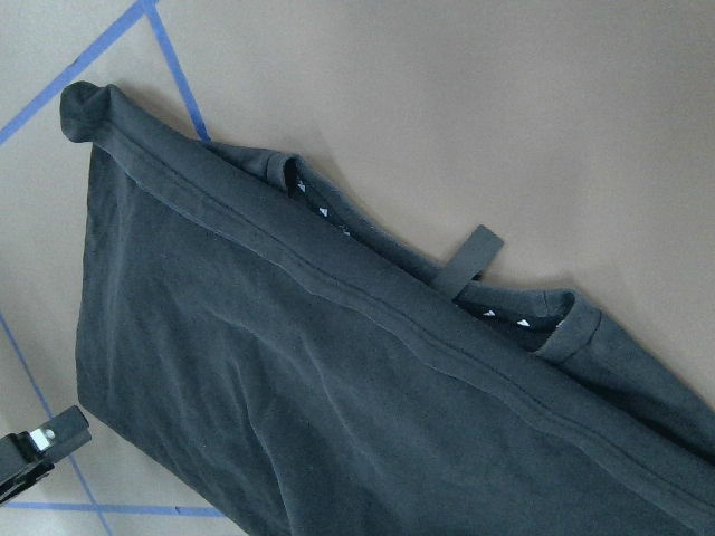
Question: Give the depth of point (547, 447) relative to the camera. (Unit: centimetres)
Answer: Somewhere near 29.3 centimetres.

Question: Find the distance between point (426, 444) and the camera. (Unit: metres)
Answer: Maybe 0.332 metres.

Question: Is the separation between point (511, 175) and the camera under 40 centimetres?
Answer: yes

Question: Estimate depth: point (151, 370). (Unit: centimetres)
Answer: 46.0 centimetres, roughly.

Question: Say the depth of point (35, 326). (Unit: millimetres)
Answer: It's about 540 millimetres away.

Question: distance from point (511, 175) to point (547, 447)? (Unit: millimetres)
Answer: Roughly 155 millimetres.

